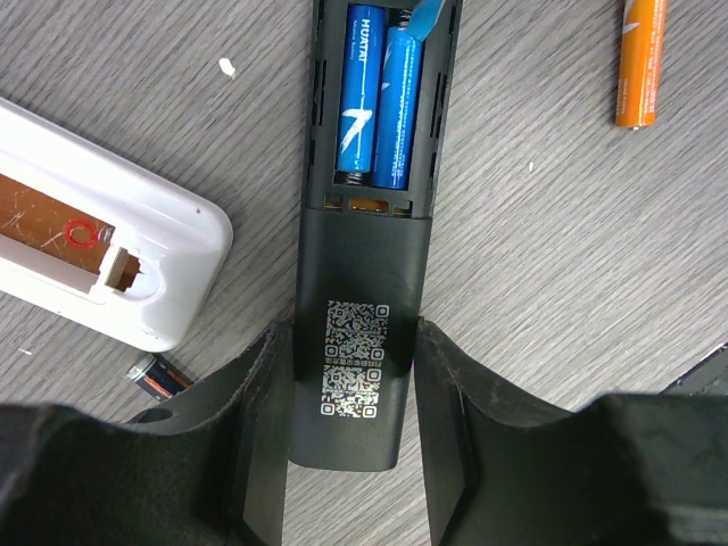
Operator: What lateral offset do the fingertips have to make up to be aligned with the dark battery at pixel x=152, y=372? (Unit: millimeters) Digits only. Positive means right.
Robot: -66
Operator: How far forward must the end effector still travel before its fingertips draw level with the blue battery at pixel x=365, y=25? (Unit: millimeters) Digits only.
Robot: 44
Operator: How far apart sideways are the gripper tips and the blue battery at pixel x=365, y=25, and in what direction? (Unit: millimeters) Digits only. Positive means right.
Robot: 4
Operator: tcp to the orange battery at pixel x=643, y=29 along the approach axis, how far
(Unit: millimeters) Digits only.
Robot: 51
